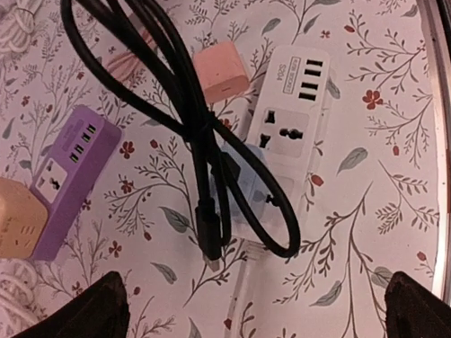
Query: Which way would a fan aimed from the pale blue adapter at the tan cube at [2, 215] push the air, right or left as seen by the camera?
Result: Left.
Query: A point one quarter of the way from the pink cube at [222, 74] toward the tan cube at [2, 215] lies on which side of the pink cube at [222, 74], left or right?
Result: Left.
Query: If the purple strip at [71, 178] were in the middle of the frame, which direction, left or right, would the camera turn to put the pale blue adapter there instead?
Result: Right.
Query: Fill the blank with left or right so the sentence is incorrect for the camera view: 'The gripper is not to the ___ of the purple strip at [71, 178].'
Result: Right.
